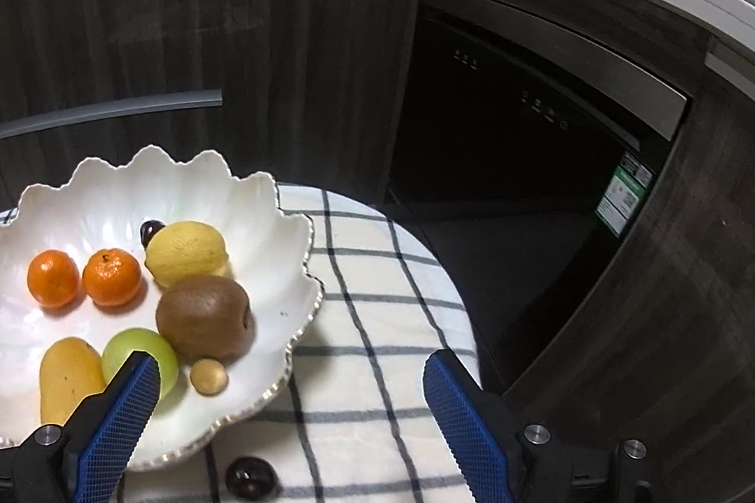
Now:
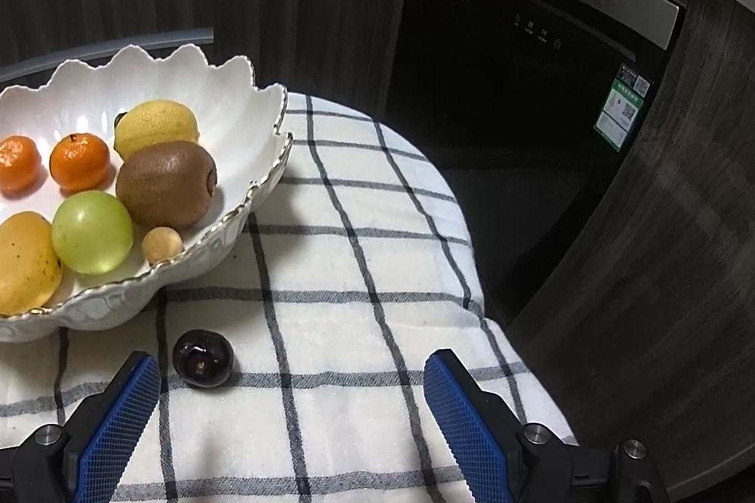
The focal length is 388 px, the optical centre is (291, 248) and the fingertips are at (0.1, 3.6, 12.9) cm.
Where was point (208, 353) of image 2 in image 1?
[258, 480]
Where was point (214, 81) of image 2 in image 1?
[238, 198]
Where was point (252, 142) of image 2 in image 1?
[280, 271]
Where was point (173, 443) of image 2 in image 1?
out of view
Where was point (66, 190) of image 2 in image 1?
[102, 306]
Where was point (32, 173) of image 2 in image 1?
[71, 294]
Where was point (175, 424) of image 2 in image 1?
out of view
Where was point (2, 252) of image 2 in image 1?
[55, 386]
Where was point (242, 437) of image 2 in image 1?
out of view
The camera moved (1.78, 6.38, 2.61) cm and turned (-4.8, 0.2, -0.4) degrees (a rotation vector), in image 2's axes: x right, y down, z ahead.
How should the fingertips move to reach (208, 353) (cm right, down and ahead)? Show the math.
Same point in image 1: (258, 480)
Lens distortion: too large to triangulate
Depth ≈ 16.9 cm
Right of the camera ≈ -3.7 cm
Down from the camera ≈ 4.8 cm
From the fingertips = (right, down, depth) - fingertips = (-3.7, 4.8, 16.9) - (0.1, 3.6, 12.9) = (-3.8, 1.2, 4.0) cm
Between the fingers? no
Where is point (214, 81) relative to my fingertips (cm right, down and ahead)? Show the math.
Same point in image 1: (238, 198)
Lens distortion: too large to triangulate
Depth ≈ 29.0 cm
Right of the camera ≈ -6.2 cm
Down from the camera ≈ -13.6 cm
From the fingertips = (right, down, depth) - fingertips = (-6.2, -13.6, 29.0) - (0.1, 3.6, 12.9) = (-6.3, -17.2, 16.1) cm
Between the fingers? no
